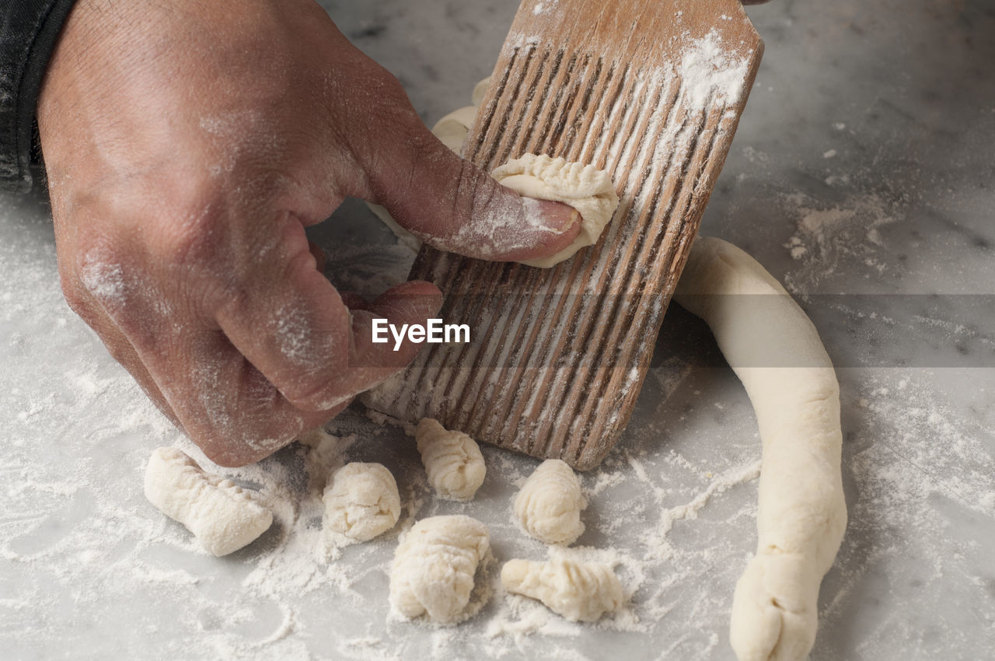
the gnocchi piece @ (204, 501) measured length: 0.04 meters
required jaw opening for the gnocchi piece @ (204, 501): 0.02 meters
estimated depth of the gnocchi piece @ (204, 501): 0.37 meters
